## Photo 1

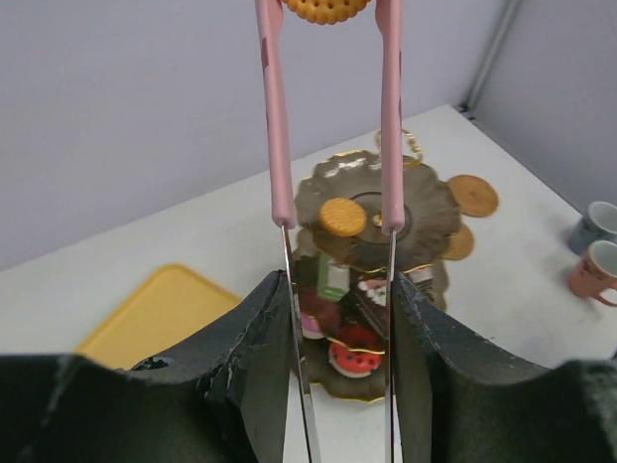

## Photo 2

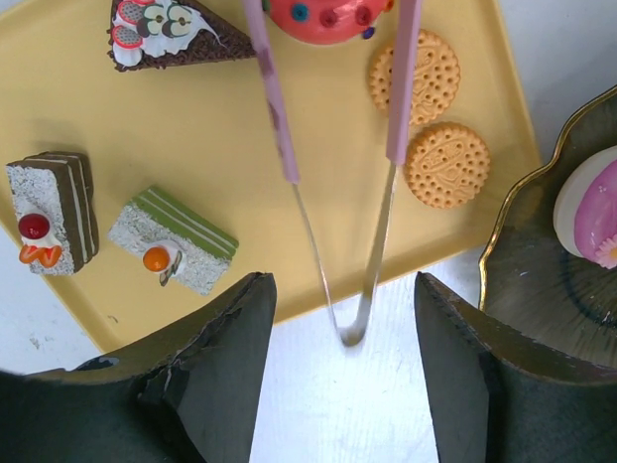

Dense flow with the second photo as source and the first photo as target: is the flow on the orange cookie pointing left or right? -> Left.
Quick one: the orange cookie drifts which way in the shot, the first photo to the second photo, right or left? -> Right.
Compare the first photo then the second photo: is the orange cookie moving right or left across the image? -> Right.
